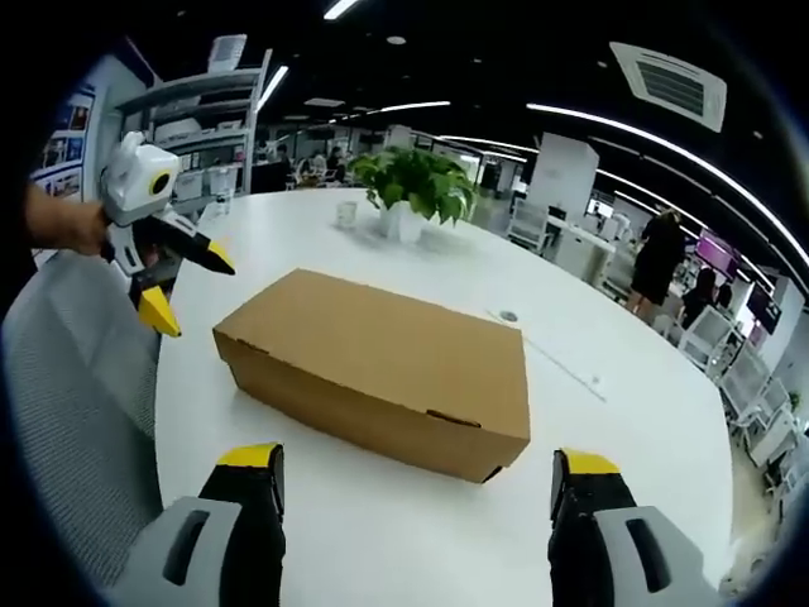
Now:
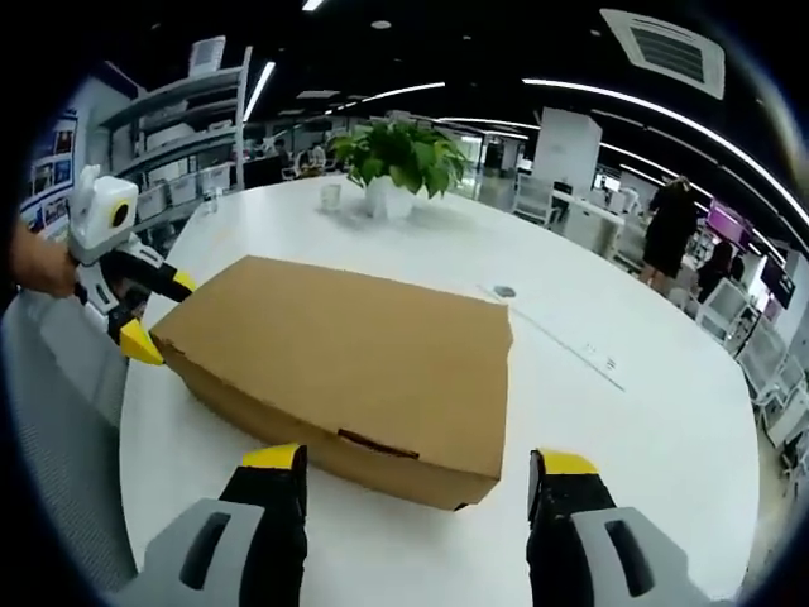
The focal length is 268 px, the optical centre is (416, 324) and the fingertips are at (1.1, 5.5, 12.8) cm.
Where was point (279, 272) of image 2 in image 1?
[321, 284]
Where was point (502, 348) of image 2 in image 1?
[518, 358]
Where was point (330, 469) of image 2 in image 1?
[373, 448]
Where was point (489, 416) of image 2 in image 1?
[518, 403]
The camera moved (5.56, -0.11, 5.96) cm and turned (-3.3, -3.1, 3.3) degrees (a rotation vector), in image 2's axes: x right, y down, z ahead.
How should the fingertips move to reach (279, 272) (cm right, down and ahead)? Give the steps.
Same point in image 1: (321, 284)
Lens distortion: too large to triangulate
Depth ≈ 23.7 cm
Right of the camera ≈ -13.5 cm
Down from the camera ≈ -5.2 cm
From the fingertips = (right, down, depth) − fingertips = (-13.5, -5.2, 23.7) − (1.1, 5.5, 12.8) = (-14.6, -10.7, 10.9) cm
Would closing now pinch that exact spot? no
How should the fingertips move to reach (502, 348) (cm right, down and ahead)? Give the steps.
Same point in image 1: (518, 358)
Lens distortion: too large to triangulate
Depth ≈ 17.9 cm
Right of the camera ≈ 6.0 cm
Down from the camera ≈ 1.7 cm
From the fingertips = (right, down, depth) − fingertips = (6.0, 1.7, 17.9) − (1.1, 5.5, 12.8) = (4.9, -3.8, 5.1) cm
Would closing now pinch that exact spot? no
